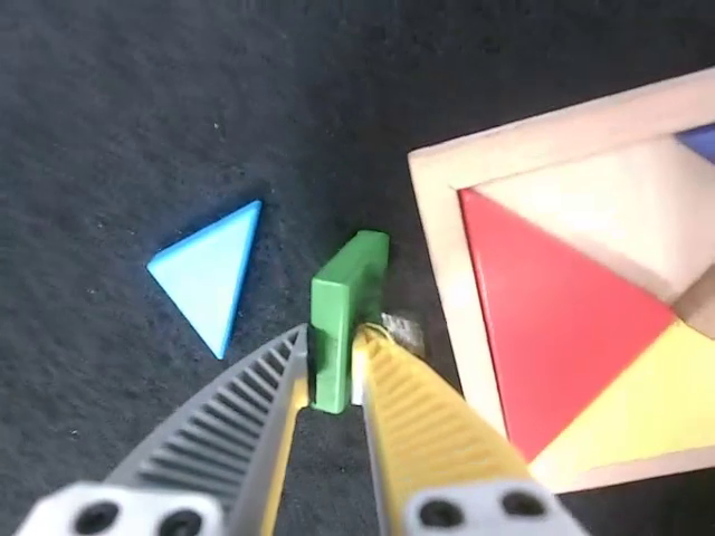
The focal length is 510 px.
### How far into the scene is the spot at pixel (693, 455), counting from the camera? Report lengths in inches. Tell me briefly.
In this image, the depth of the spot at pixel (693, 455) is roughly 6.2in.

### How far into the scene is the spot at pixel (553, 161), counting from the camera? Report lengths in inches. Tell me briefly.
In this image, the depth of the spot at pixel (553, 161) is roughly 5.1in.

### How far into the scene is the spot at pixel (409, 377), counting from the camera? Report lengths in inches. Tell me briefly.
In this image, the depth of the spot at pixel (409, 377) is roughly 4.1in.

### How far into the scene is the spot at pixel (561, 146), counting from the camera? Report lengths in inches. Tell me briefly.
In this image, the depth of the spot at pixel (561, 146) is roughly 5.0in.

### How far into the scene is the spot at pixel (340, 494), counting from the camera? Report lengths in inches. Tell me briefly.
In this image, the depth of the spot at pixel (340, 494) is roughly 8.1in.

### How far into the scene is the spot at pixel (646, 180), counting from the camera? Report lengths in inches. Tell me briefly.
In this image, the depth of the spot at pixel (646, 180) is roughly 5.1in.

